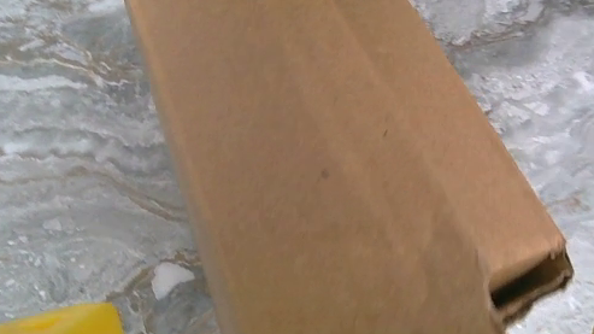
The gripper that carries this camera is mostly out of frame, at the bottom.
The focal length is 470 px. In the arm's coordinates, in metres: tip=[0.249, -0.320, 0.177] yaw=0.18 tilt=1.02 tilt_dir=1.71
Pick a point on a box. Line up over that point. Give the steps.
Box: pixel (339, 241)
Going straight down, the gripper lands at: (355, 330)
Offset right in the image ≈ -0.005 m
Offset up in the image ≈ 0.011 m
Image right, in the arm's axes = (cos(yaw), sin(yaw)) = (cos(0.18), sin(0.18)) = (0.984, 0.179)
Image up, in the arm's axes = (-sin(yaw), cos(yaw)) = (-0.179, 0.984)
Move = offset right * image right + offset up * image up = -0.005 * (0.984, 0.179) + 0.011 * (-0.179, 0.984) = (-0.007, 0.010) m
Target = tip + move = (0.249, -0.320) + (-0.007, 0.010) = (0.242, -0.310) m
Distance to move = sqrt((-0.007)^2 + 0.010^2) = 0.012 m
Lined up already (within 0.02 m)? 0.012 < 0.02, so yes
